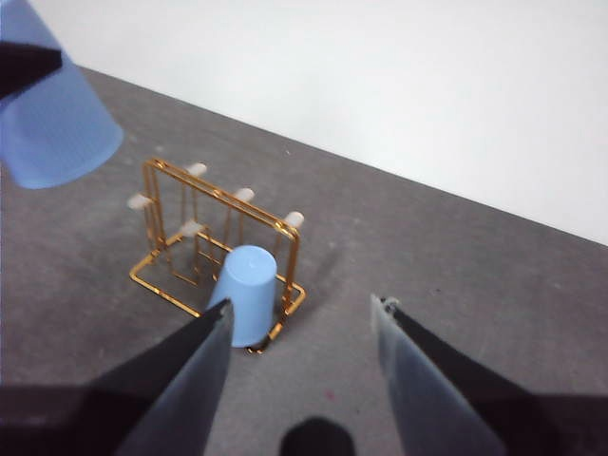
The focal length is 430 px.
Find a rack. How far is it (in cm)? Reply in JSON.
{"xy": [219, 197], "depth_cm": 51.7}
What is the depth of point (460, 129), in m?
0.815
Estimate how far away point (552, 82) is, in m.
0.711
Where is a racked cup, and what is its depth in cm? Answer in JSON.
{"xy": [245, 295], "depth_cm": 46.3}
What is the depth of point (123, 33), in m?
0.953
